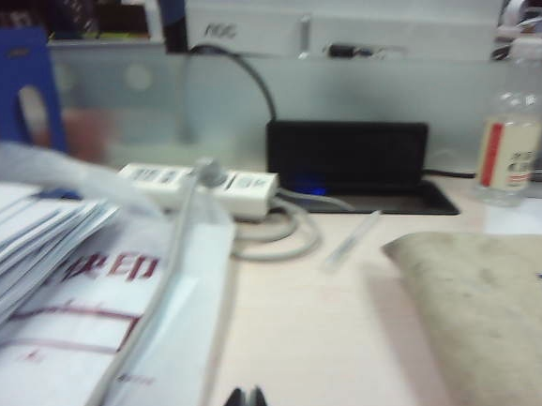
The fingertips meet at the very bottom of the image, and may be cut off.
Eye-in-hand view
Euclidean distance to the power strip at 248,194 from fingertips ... 15.7in
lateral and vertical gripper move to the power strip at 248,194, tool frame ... left: 1.6in, then down: 4.9in
